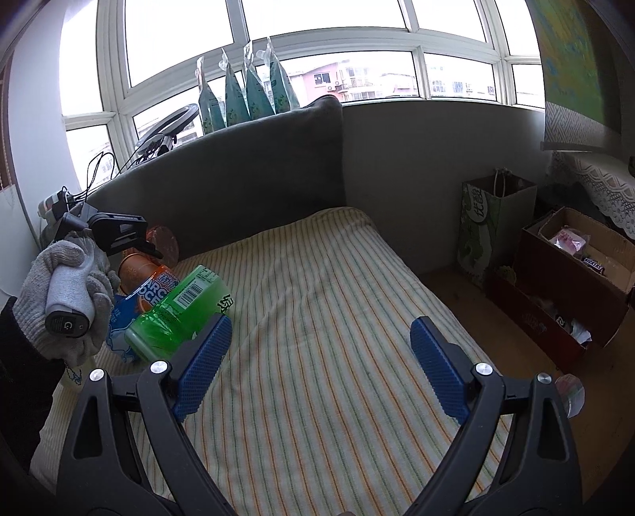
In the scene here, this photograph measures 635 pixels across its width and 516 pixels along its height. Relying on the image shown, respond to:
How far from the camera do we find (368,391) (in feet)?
0.490

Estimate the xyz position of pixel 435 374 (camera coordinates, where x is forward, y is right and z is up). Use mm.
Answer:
(79, 46, -48)

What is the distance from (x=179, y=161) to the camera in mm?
361

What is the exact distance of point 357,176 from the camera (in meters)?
0.441

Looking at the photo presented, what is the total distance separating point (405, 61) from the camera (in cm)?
96.8

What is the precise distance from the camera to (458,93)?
1.071 meters

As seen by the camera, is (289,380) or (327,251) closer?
(289,380)

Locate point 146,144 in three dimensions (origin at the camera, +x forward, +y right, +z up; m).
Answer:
(0.533, -0.506, 0.312)

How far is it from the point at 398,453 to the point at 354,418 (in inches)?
1.61

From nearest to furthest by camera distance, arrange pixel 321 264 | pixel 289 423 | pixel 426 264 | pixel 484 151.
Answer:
pixel 289 423 < pixel 321 264 < pixel 484 151 < pixel 426 264

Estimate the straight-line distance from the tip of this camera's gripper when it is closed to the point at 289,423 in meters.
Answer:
0.091

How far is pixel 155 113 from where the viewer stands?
89.7 cm

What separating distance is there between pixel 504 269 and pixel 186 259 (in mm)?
662

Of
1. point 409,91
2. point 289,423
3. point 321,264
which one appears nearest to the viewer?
point 289,423

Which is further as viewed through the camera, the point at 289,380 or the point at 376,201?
the point at 376,201

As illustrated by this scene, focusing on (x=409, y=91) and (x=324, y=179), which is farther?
(x=409, y=91)

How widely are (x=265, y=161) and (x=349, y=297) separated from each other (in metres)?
0.280

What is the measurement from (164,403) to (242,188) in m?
0.398

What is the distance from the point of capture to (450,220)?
0.529 metres

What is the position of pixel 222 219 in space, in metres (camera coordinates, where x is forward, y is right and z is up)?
(0.422, -0.176, 0.057)

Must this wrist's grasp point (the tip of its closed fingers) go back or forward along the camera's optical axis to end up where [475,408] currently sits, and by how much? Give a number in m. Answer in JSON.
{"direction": "back", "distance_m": 0.080}

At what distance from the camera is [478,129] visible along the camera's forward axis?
42.3 centimetres

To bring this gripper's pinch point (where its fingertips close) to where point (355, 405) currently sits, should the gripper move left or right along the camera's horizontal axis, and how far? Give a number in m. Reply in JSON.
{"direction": "right", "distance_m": 0.024}

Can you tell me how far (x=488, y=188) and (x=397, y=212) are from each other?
0.880 feet

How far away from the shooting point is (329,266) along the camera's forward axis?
0.288 m

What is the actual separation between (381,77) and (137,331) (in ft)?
4.554

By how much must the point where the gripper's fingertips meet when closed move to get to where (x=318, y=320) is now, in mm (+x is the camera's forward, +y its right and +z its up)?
(95, -2, -29)
